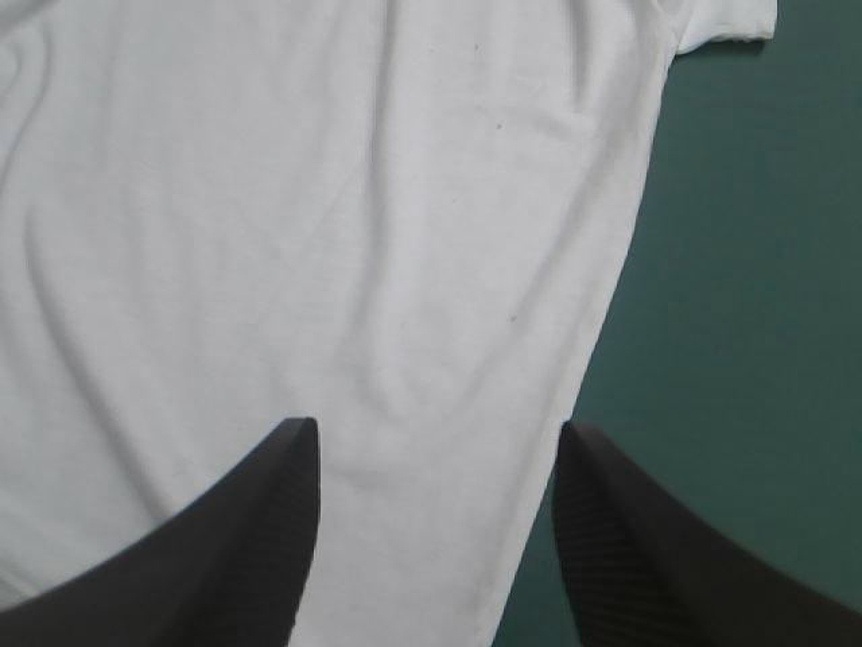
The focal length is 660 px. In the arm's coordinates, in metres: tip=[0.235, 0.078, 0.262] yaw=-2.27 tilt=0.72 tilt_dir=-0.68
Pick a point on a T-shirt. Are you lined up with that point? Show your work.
T-shirt: at (337, 243)
Where the gripper would land if lowered straight down: (436, 511)
Gap right in the picture ≈ -0.052 m
Gap up in the picture ≈ 0.127 m
Picture right, in the arm's axes = (cos(yaw), sin(yaw)) = (cos(-2.27), sin(-2.27)) = (-0.644, -0.765)
Picture up, in the arm's axes = (-sin(yaw), cos(yaw)) = (0.765, -0.644)
Move = gap right × picture right + gap up × picture up = -0.052 × (-0.644, -0.765) + 0.127 × (0.765, -0.644) = (0.131, -0.042) m
Target = tip + move = (0.235, 0.078) + (0.131, -0.042) = (0.366, 0.036) m
Distance to move = √(0.131² + (-0.042)²) = 0.138 m
Lined up (within 0.02 m)? 0.138 ≥ 0.02, so no
